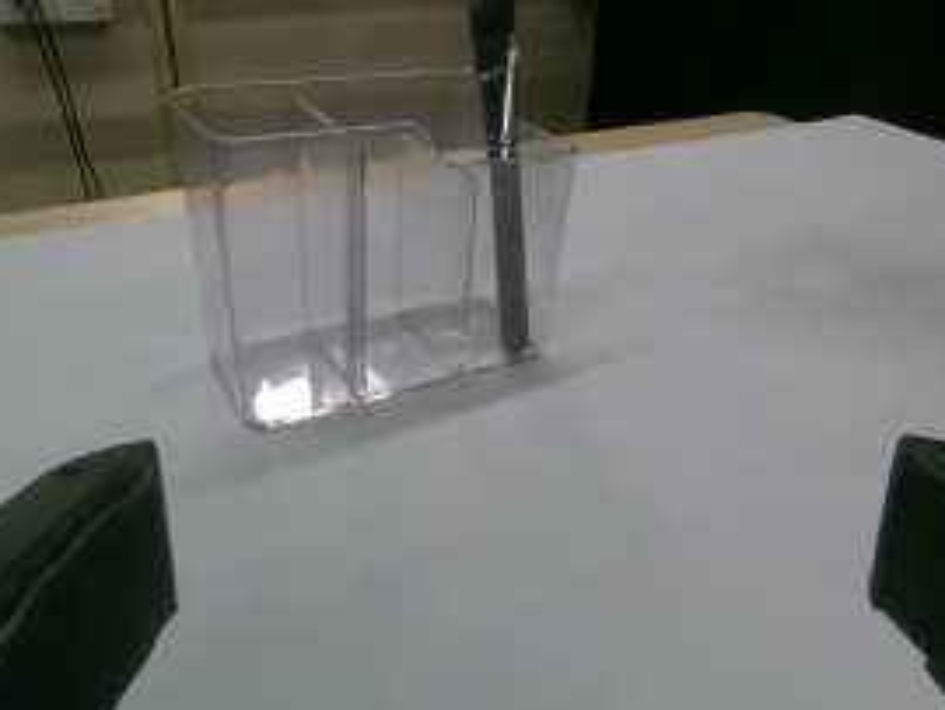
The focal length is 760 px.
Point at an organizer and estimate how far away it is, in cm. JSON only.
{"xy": [348, 176], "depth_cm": 22.7}
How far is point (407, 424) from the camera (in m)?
0.275
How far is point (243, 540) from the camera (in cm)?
22.5
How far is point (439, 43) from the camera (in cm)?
162.6
